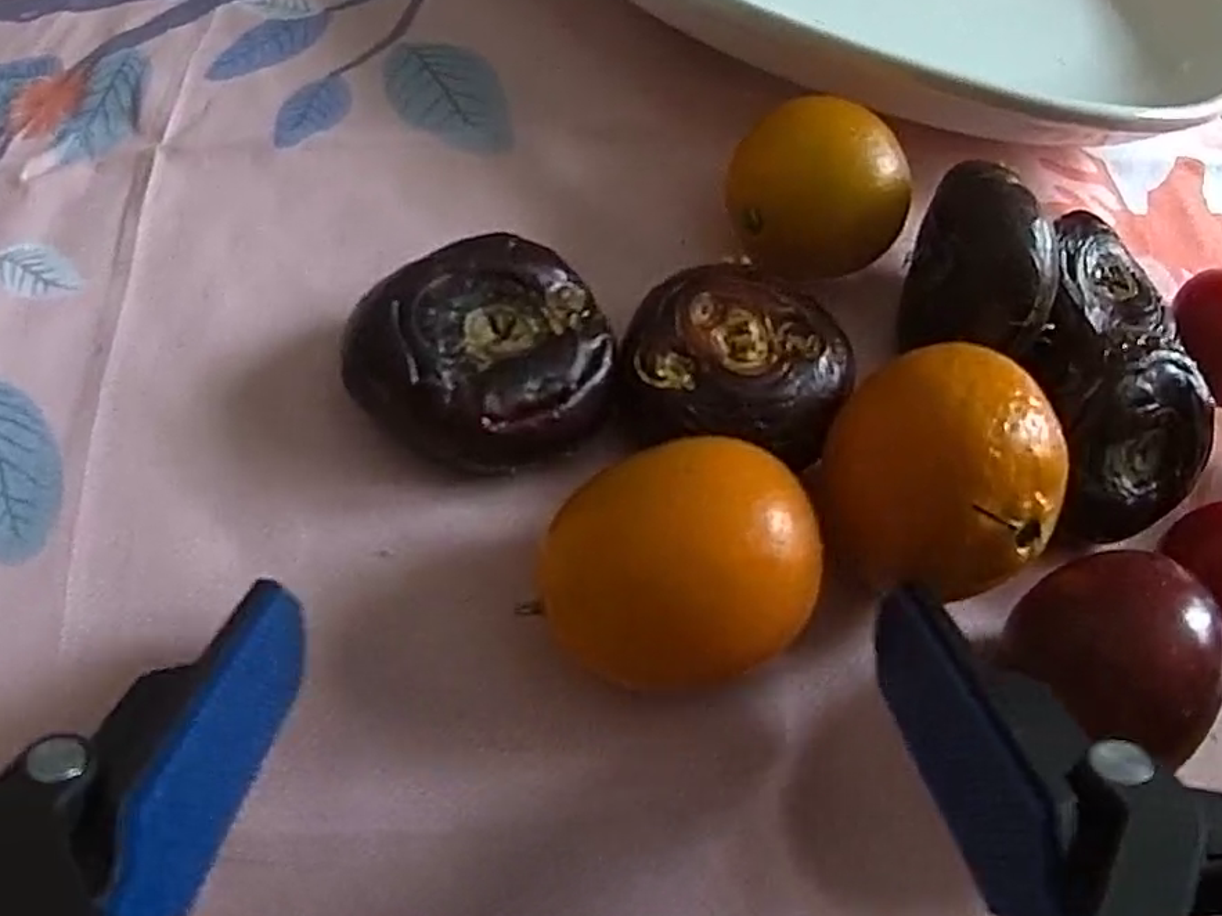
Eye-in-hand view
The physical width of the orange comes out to 4.0 centimeters.
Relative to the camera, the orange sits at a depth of 10.7 centimeters.
